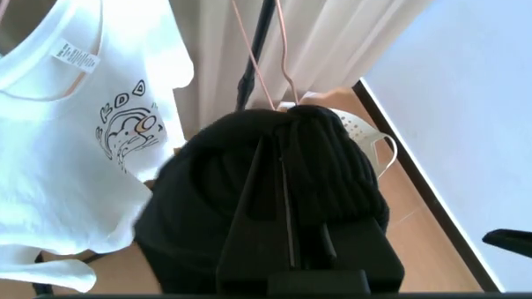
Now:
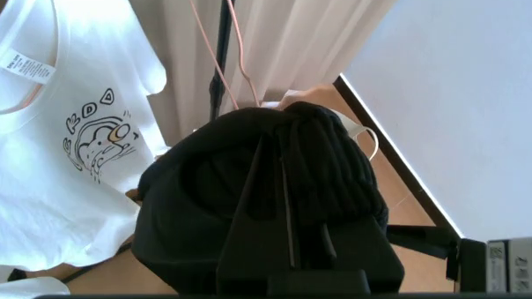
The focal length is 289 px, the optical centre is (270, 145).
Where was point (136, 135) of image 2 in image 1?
[160, 127]
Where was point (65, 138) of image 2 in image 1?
[98, 127]
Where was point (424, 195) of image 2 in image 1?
[439, 206]
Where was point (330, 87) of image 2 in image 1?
[349, 91]
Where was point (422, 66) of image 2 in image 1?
[446, 76]
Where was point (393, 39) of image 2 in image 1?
[418, 46]
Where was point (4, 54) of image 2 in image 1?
[55, 42]
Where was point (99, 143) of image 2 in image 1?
[126, 133]
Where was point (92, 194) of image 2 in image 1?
[118, 183]
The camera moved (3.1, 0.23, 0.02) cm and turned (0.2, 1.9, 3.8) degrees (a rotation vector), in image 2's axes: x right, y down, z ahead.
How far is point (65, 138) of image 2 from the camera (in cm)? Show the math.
Match in image 1: (98, 127)
Lens distortion: small
Without the rotation = (98, 127) rotated by (-0.2, -1.9, -3.8) degrees = (84, 140)
Shift in x = 84 - 65 = 19 px
Pixels from centre = 84 - 270 = -186 px
Depth = (focal length * move right - pixels from centre * move ahead) / shift = (289 * 3.1 - (-186) * 0.02) / 19 = (895.9 - (-3.72)) / 19 = 899.62 / 19 = 47.3 cm
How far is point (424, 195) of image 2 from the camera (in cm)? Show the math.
Match in image 1: (439, 206)
Lens distortion: small
Without the rotation = (439, 206) rotated by (-0.2, -1.9, -3.8) degrees = (430, 195)
Shift in x = 430 - 424 = 6 px, too small to triangulate
Estimated depth ~ 153.5 cm
